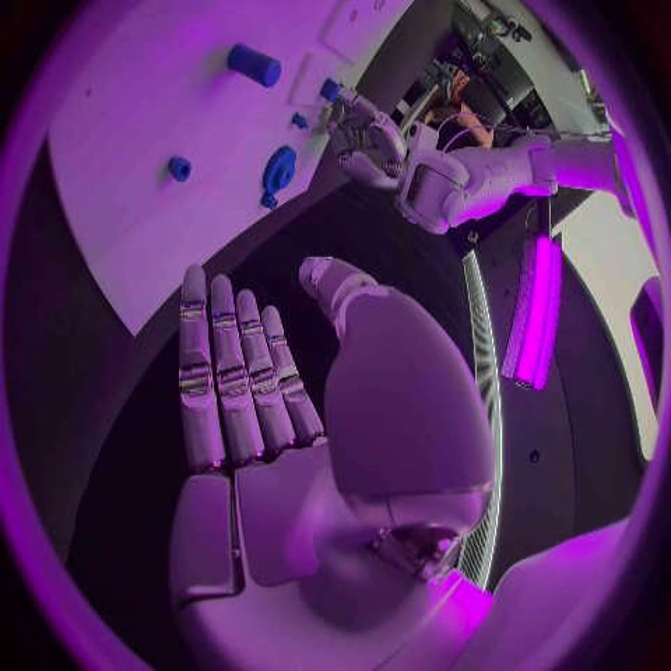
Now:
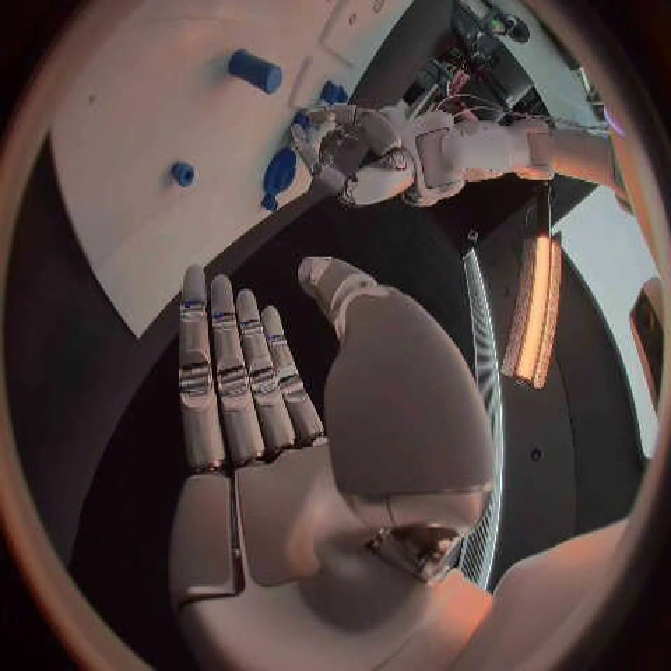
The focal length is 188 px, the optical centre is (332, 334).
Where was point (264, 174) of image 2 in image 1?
[264, 171]
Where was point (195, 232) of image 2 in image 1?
[192, 230]
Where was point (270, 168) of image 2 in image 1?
[269, 165]
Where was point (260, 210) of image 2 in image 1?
[259, 208]
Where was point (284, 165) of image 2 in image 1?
[283, 163]
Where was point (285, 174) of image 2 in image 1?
[285, 171]
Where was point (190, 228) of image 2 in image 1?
[188, 225]
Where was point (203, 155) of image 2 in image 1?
[201, 151]
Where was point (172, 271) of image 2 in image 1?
[169, 269]
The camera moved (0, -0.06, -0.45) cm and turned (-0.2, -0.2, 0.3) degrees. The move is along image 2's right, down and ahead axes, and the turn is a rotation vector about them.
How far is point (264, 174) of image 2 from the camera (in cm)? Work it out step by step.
In image 1: (264, 171)
Lens distortion: too large to triangulate
Depth ≈ 21.2 cm
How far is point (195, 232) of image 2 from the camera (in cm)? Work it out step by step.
In image 1: (192, 230)
Lens distortion: too large to triangulate
Depth ≈ 16.1 cm
